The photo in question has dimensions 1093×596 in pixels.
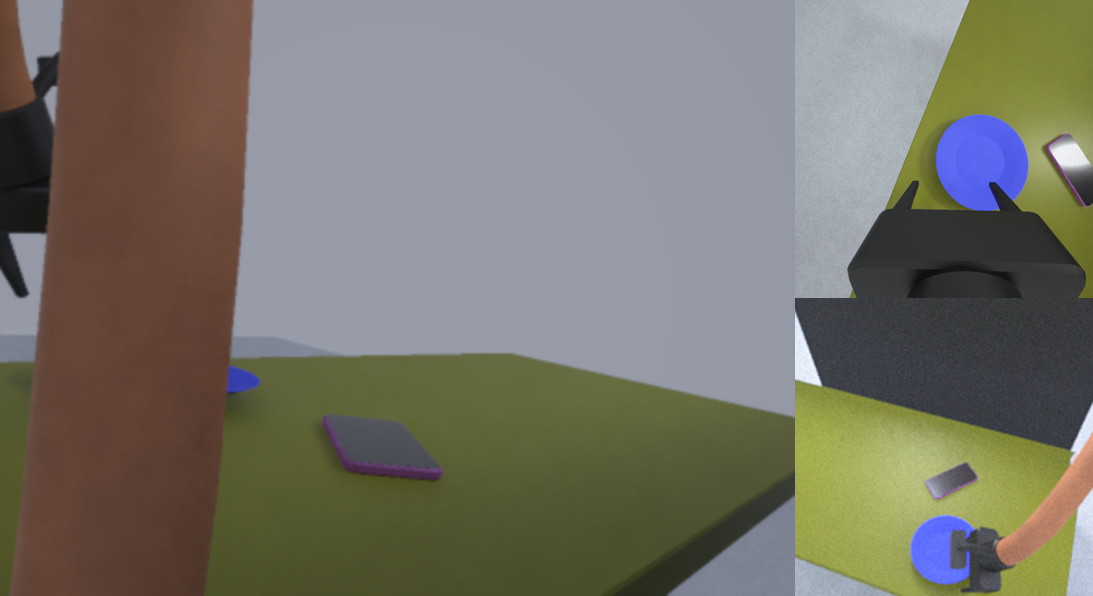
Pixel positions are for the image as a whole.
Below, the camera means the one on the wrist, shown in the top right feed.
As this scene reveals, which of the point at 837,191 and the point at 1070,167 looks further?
the point at 837,191

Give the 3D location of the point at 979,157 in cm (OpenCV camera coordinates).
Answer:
(7.0, 1.6, 25.5)

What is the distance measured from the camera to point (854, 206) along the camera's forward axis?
2.835 ft

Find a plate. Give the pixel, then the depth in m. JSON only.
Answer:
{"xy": [981, 160], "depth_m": 0.254}

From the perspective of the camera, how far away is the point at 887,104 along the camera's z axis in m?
1.001

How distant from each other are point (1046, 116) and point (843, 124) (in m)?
1.165

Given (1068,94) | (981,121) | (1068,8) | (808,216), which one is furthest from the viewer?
(808,216)

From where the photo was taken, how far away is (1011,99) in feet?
0.948

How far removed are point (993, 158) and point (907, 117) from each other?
34.62 inches

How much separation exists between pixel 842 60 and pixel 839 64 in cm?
3.7

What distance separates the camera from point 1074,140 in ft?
0.921

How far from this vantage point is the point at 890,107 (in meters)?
1.001

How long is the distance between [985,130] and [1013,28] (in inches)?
11.34

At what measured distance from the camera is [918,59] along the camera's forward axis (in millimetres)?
1096

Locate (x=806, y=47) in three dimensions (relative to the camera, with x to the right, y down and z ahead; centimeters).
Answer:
(-106.3, -78.8, 100.2)

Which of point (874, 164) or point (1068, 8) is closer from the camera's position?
point (1068, 8)

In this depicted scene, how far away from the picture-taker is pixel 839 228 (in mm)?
835

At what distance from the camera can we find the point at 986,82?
289 millimetres

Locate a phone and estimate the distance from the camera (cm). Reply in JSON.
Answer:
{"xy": [1073, 168], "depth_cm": 27.0}
